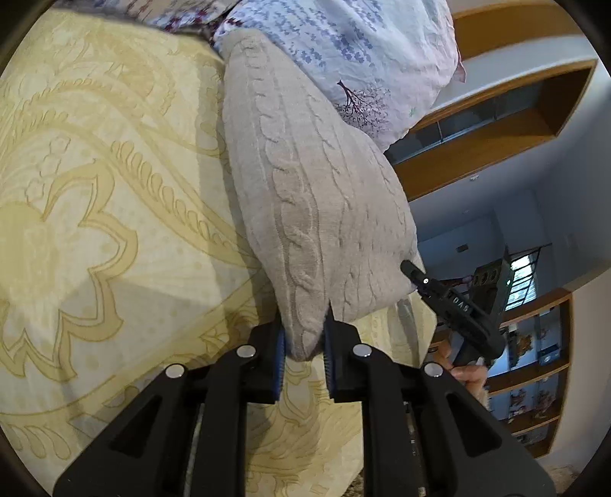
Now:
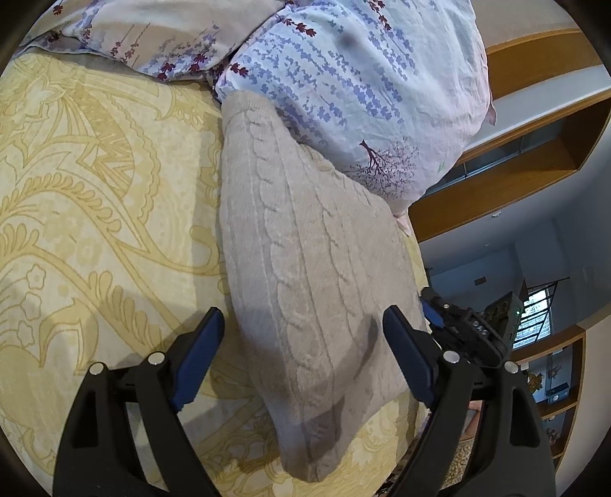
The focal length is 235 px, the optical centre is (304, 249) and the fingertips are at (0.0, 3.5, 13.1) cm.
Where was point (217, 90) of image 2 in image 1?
[216, 39]
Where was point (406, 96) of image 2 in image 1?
[376, 44]
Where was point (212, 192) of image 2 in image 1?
[216, 105]
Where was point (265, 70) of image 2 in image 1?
[257, 22]
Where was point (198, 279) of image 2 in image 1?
[208, 158]
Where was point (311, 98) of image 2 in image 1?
[295, 44]
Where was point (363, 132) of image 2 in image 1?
[340, 74]
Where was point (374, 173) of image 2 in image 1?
[351, 111]
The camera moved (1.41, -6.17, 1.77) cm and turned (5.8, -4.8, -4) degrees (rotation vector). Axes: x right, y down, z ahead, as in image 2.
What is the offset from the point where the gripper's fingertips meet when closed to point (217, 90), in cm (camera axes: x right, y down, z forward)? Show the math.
Same point in image 1: (216, 39)
Lens distortion: too large to triangulate
Estimated depth ≈ 15.8 cm
Right of the camera ≈ -7.5 cm
Down from the camera ≈ -13.7 cm
Offset = (right, down, depth) - fingertips = (-7.5, -13.7, 15.8) - (0.0, 3.5, 13.1) = (-7.5, -17.2, 2.7) cm
Between the fingers? no
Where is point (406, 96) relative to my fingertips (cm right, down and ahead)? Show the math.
Same point in image 1: (376, 44)
Lens distortion: too large to triangulate
Estimated depth ≈ 19.6 cm
Right of the camera ≈ 10.9 cm
Down from the camera ≈ -16.6 cm
Offset = (right, down, depth) - fingertips = (10.9, -16.6, 19.6) - (0.0, 3.5, 13.1) = (10.9, -20.1, 6.5) cm
Between the fingers? no
